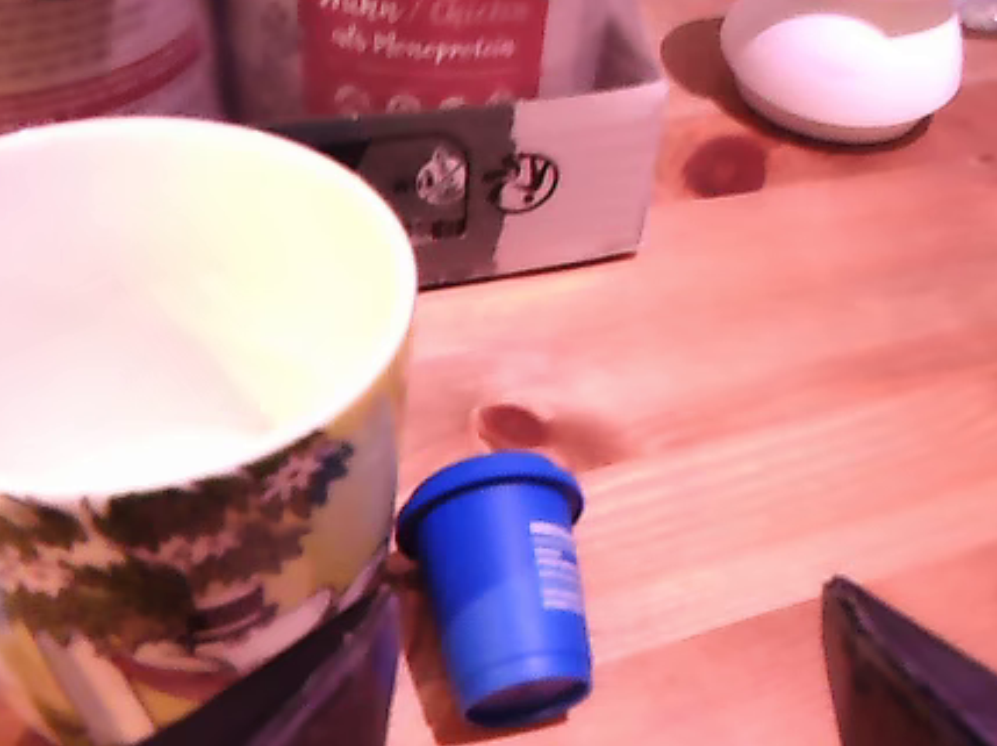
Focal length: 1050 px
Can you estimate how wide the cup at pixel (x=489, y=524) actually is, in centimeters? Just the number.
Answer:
2.7
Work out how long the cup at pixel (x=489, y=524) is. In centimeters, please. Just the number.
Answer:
4.8
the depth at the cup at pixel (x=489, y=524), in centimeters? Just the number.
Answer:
18.8
